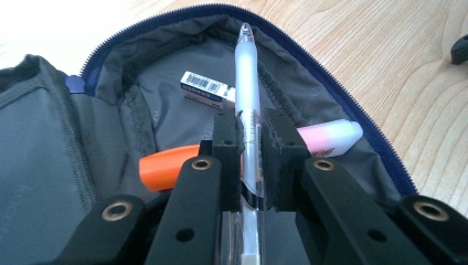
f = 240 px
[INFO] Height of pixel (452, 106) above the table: 0.0 cm
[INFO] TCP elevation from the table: 4.6 cm
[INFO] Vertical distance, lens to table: 14.7 cm
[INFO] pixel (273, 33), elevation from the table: 3.0 cm
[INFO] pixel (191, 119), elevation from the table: 0.0 cm
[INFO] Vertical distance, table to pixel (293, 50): 2.7 cm
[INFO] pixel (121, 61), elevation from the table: 1.5 cm
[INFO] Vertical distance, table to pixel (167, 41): 1.5 cm
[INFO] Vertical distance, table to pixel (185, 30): 2.3 cm
